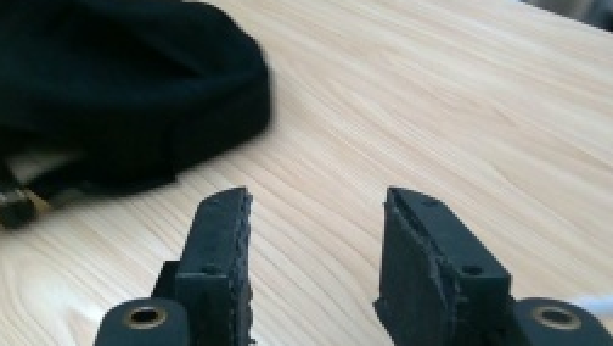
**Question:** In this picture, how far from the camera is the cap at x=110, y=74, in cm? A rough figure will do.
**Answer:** 27 cm

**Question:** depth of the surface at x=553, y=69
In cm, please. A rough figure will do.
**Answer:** 41 cm

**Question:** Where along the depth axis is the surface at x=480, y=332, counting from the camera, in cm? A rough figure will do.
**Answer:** 8 cm

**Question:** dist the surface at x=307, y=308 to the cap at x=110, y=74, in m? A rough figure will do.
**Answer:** 0.16 m

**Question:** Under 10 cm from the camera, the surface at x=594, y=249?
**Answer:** no

